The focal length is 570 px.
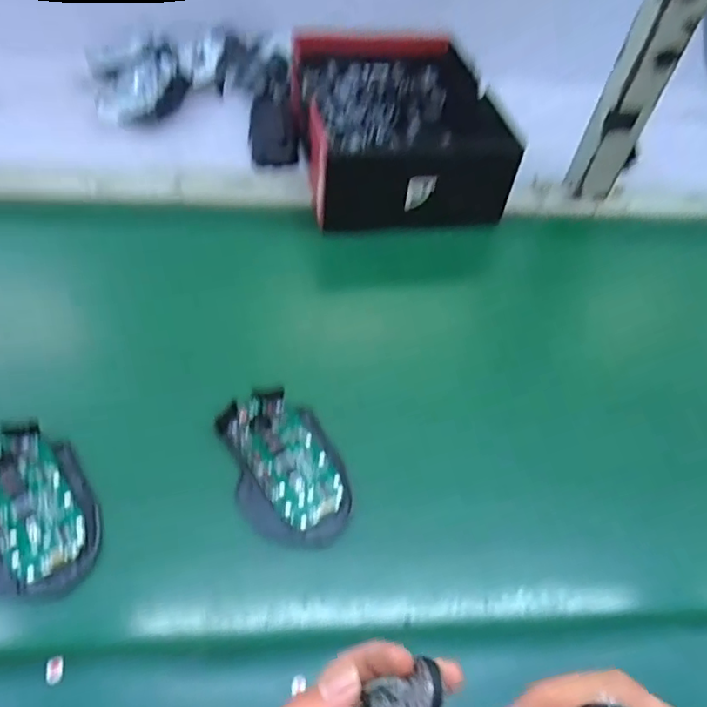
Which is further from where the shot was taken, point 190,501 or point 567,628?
point 190,501

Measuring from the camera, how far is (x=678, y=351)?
2.478ft

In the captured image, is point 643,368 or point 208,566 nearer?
point 208,566

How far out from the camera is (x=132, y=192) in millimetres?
570

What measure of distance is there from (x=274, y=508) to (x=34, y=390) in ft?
0.942

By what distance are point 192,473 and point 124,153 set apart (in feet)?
1.137

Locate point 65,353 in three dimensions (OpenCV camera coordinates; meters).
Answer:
(-0.274, 0.000, 0.544)

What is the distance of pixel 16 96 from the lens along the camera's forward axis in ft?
2.158

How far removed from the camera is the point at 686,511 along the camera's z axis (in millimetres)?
742

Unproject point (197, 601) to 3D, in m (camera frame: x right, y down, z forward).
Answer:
(-0.154, 0.245, 0.565)

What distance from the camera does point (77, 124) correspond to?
2.082ft

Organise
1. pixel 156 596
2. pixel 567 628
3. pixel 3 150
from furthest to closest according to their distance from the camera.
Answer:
pixel 3 150
pixel 156 596
pixel 567 628

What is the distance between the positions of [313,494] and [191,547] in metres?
0.266

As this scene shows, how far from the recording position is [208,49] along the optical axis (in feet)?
2.159

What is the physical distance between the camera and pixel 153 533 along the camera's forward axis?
566 millimetres

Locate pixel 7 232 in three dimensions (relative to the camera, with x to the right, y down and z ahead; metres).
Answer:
(-0.315, -0.110, 0.520)

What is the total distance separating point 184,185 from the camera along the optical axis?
22.70 inches

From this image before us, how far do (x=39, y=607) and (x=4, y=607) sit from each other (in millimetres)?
19

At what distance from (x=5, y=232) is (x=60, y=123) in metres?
0.189

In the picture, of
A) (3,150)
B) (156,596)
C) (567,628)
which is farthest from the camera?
(3,150)

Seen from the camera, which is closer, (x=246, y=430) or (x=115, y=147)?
(x=246, y=430)

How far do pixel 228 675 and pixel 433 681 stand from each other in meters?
0.132

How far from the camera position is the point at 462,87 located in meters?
0.677
